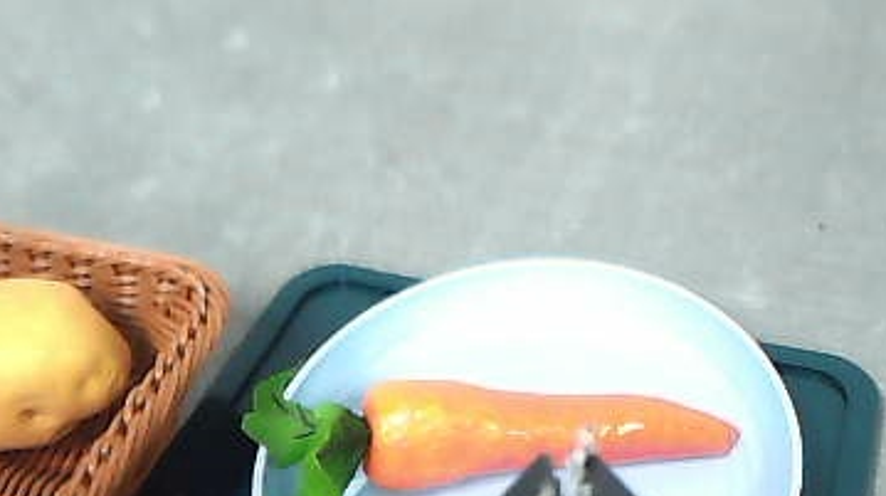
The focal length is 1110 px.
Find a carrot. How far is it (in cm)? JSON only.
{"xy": [546, 428], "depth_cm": 40.3}
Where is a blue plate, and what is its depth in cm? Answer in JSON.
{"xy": [694, 359], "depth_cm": 44.2}
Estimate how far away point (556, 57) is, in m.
0.64
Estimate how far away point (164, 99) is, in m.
0.63
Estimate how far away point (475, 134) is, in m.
0.59
